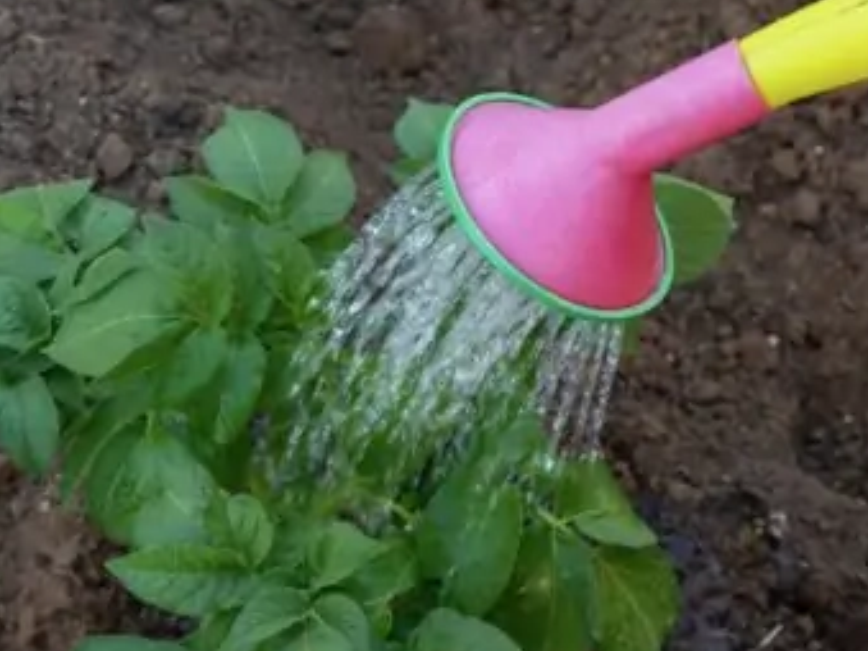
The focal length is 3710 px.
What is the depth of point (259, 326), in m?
1.33
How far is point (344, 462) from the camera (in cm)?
140.3
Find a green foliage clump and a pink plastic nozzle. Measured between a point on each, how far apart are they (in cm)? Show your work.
Green foliage clump: at (254, 536), depth ≈ 126.3 cm
Pink plastic nozzle: at (590, 180), depth ≈ 122.7 cm
Gap in the image plane ≈ 16.7 cm
Depth gap = 126.3 - 122.7 = 3.6 cm
Straight-line distance = √(gap in the image plane² + depth gap²) = √(16.7² + 3.6²) = 17.1 cm
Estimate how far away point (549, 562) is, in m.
1.34
